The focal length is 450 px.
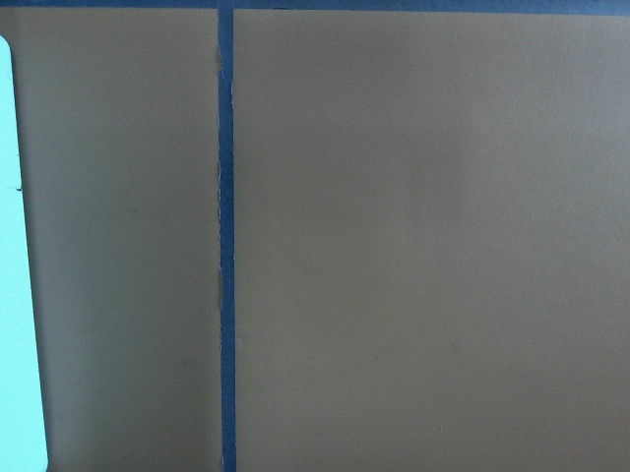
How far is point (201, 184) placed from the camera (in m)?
0.303

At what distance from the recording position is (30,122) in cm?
29.7

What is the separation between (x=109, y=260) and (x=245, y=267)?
0.091 metres

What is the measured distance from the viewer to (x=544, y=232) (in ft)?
1.019

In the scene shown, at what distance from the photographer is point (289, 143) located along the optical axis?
302 millimetres

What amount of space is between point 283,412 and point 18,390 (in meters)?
0.182

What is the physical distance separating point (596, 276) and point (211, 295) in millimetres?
266

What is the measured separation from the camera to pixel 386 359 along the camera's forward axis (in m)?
0.317

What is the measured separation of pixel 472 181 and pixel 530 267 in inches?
2.86

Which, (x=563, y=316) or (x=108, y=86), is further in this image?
(x=563, y=316)

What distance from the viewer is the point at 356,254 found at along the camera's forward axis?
310mm

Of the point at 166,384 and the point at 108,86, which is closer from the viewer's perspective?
the point at 108,86

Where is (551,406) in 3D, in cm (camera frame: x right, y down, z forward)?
(16.7, 12.3, 32.3)

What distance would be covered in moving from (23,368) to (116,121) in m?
0.180

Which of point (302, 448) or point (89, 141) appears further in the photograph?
point (302, 448)

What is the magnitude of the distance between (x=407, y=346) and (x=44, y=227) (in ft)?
0.848

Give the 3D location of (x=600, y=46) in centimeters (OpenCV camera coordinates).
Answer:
(18.8, -12.4, 29.9)

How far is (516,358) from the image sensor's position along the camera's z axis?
12.56 inches

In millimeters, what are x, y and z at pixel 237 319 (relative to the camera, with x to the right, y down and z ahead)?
(-54, 58, 313)

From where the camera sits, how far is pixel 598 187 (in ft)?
1.012

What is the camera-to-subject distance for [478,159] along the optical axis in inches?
12.00
